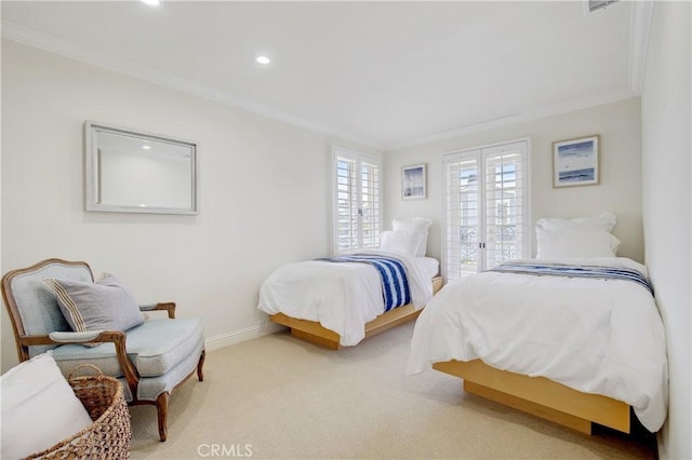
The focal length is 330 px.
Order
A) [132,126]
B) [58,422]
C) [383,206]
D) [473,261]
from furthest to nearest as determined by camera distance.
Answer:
[383,206] → [473,261] → [132,126] → [58,422]

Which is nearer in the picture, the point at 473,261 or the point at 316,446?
the point at 316,446

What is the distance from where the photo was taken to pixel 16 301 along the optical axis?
1859 millimetres

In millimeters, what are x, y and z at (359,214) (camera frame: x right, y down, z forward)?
(199, -231, 4793)

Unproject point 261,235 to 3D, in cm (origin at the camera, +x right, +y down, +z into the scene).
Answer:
(-94, 7, 360)

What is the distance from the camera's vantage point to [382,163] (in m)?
5.34

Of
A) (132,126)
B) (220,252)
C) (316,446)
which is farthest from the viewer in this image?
(220,252)

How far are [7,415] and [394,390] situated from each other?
1.99 meters

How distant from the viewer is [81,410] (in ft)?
4.30

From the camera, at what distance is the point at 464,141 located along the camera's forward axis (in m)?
4.44

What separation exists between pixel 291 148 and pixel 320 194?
0.71 m

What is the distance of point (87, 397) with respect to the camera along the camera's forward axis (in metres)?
1.48

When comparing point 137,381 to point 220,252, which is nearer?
point 137,381

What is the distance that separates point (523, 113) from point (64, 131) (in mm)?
4463

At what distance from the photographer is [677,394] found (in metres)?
1.18

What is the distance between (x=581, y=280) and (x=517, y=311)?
560 millimetres

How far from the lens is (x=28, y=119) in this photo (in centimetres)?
222

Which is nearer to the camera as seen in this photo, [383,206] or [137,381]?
[137,381]

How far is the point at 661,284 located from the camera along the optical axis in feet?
5.46

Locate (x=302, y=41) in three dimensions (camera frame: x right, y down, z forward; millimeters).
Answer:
(-318, -1371, 2363)

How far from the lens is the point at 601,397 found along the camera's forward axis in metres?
1.61

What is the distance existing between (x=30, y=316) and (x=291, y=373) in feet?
5.55

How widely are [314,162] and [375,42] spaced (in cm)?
201
